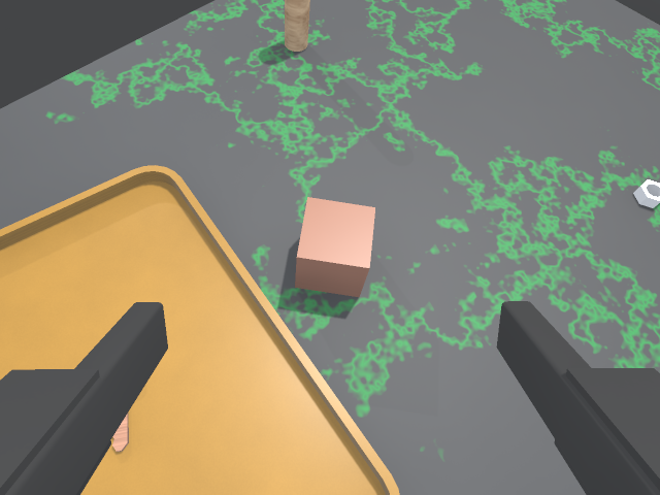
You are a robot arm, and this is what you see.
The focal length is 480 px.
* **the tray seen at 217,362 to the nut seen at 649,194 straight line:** 11.7 inches
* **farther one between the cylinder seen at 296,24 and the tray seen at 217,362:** the cylinder
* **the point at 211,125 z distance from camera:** 13.0 inches
